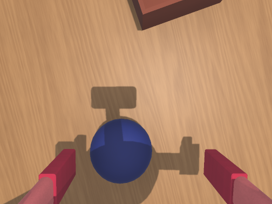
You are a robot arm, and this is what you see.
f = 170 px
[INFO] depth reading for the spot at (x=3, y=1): 18.8 cm
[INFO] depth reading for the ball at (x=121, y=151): 13.7 cm
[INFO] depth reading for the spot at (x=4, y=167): 19.9 cm
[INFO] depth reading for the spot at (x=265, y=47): 18.5 cm
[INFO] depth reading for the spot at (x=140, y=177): 19.6 cm
